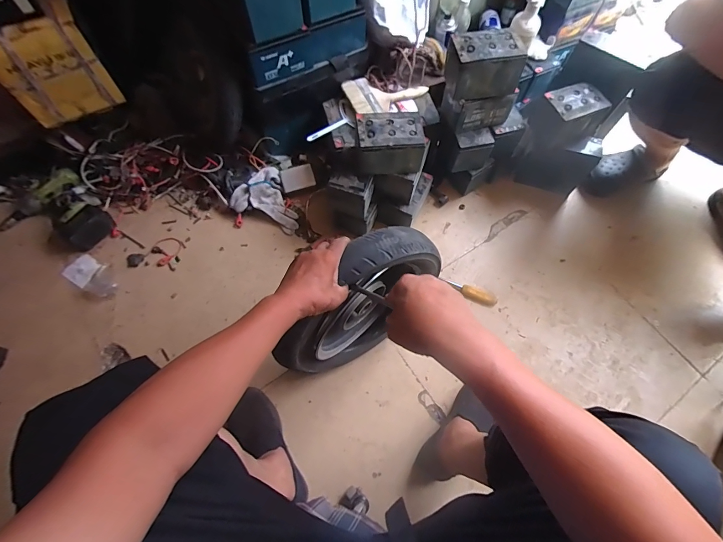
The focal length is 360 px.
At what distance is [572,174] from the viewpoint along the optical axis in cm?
101.8

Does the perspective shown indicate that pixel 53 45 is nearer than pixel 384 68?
Yes

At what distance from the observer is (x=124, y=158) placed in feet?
3.13

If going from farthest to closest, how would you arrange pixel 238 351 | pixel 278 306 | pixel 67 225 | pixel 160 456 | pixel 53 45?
1. pixel 67 225
2. pixel 53 45
3. pixel 278 306
4. pixel 238 351
5. pixel 160 456

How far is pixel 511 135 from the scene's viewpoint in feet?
3.11

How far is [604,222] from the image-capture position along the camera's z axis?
1022 mm

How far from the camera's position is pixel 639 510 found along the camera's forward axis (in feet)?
0.80

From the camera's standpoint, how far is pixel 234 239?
98.5 cm

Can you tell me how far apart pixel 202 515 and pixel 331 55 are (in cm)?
91.8

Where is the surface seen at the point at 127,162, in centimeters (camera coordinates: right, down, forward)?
(-60.7, -28.3, 95.0)

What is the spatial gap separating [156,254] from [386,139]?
0.66 metres

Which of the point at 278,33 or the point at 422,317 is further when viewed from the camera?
the point at 278,33

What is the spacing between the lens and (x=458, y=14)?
96.6 cm

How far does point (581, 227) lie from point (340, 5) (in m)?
0.86

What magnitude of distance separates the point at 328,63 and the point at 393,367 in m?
0.76

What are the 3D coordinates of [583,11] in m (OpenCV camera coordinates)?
(0.629, -0.735, 0.980)

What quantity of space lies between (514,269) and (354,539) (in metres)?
0.75

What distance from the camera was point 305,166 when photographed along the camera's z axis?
3.373 feet

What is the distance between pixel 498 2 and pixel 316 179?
0.76m

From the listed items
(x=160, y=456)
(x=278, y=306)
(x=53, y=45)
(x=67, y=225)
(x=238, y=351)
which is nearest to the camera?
(x=160, y=456)

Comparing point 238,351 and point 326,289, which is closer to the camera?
point 238,351

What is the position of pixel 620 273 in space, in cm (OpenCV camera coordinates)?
(71.4, 0.8, 95.7)

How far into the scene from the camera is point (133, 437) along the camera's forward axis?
30.8 cm
